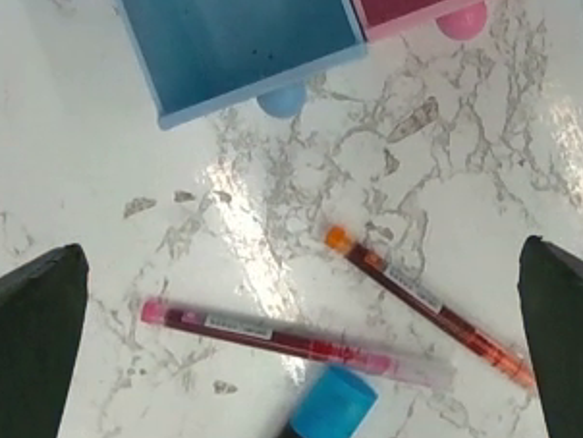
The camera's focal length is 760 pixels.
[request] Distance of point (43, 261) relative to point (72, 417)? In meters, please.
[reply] 0.25
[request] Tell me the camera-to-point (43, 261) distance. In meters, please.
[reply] 0.13
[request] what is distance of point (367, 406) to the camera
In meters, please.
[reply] 0.34
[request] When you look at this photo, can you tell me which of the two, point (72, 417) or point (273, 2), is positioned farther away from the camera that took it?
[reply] point (72, 417)
